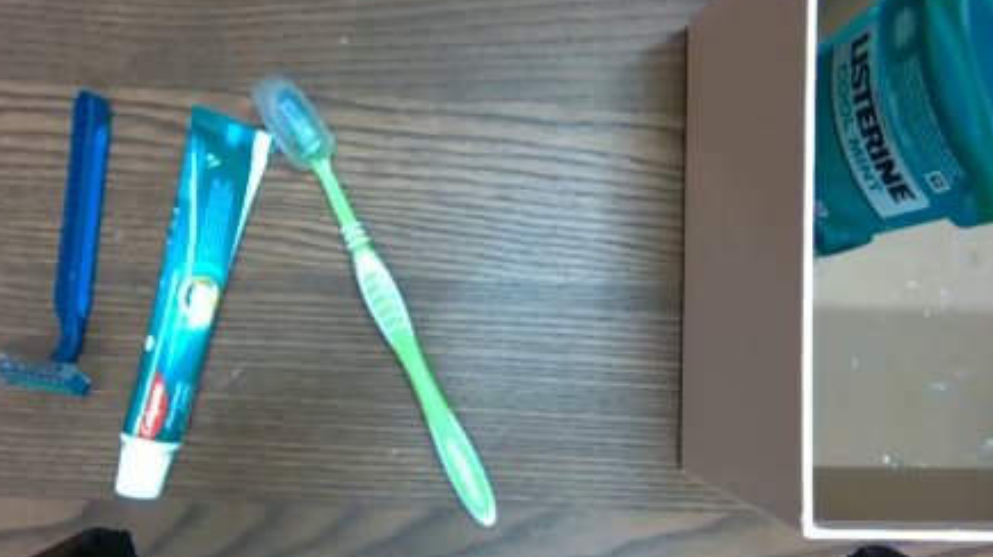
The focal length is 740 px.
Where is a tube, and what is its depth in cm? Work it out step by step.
Pixel: (227, 147)
Edge pixels: (150, 499), (232, 122)
Size in the image = sqrt((232 - 150)^2 + (499 - 122)^2) = 386 px
Physical size ≈ 14.3 cm
Depth = focal length * physical size / size in the image = 740 * 14.3 / 386 = 27.4 cm
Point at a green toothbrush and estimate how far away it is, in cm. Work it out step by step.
Pixel: (297, 128)
Edge pixels: (272, 78), (497, 514)
Size in the image = sqrt((497 - 272)^2 + (514 - 78)^2) = 491 px
Physical size ≈ 18.7 cm
Depth = focal length * physical size / size in the image = 740 * 18.7 / 491 = 28.2 cm
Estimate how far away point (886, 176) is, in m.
0.217
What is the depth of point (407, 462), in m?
0.293
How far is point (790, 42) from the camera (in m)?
0.207
